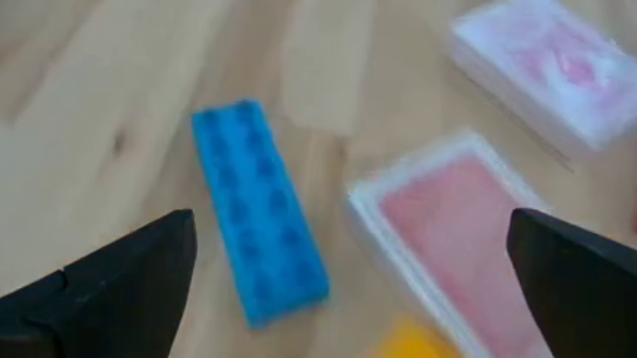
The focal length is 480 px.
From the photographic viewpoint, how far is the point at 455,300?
0.577ft

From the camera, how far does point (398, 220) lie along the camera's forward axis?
0.191 m

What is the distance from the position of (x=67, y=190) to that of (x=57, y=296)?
155 mm

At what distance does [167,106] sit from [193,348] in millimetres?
114

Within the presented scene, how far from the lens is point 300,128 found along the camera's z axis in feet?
0.746

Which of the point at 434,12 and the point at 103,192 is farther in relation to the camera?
the point at 434,12

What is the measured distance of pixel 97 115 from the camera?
225 millimetres

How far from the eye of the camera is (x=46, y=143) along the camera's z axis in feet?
0.706

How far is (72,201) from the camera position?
20.1 cm

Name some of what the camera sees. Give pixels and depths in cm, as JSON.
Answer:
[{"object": "blue brick", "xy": [259, 211], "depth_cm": 19.0}, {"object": "card", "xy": [462, 247], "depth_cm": 18.6}]

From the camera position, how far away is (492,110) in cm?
24.0

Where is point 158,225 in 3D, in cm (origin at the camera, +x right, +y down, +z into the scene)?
(-3.2, 0.9, 9.5)

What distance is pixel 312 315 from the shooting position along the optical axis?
0.182m

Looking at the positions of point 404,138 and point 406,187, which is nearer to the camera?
point 406,187

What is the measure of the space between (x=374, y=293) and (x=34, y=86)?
189mm

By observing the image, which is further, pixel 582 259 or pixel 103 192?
pixel 103 192

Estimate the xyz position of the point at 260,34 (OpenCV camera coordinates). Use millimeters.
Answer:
(-32, -79, 260)

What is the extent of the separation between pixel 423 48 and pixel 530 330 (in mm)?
155
